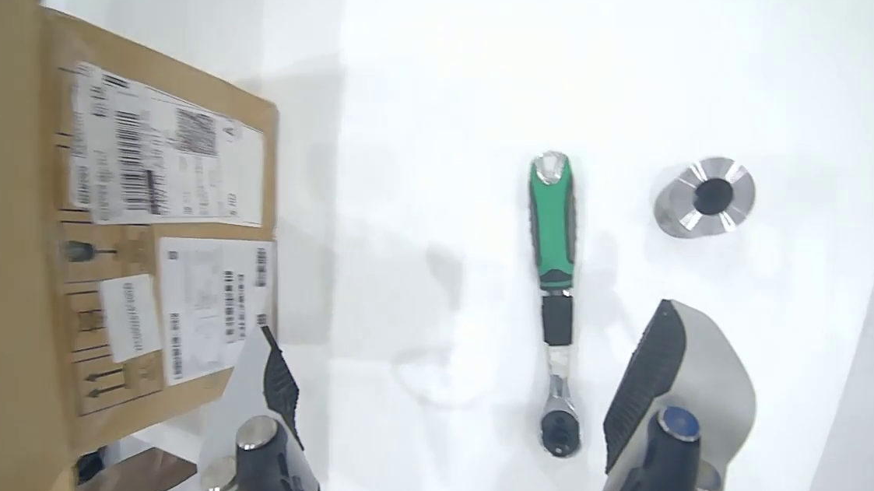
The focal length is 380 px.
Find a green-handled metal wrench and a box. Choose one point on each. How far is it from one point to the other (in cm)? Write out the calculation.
Green-handled metal wrench: at (551, 179), depth ≈ 22.8 cm
Box: at (125, 170), depth ≈ 20.7 cm
Gap across the image ≈ 24.8 cm
Depth gap = 22.8 - 20.7 = 2.1 cm
Distance = √(gap across the image² + depth gap²) = √(24.8² + 2.1²) = 24.9 cm
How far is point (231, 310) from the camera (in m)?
0.29
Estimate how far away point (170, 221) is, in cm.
23.6
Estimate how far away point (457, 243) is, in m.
0.27
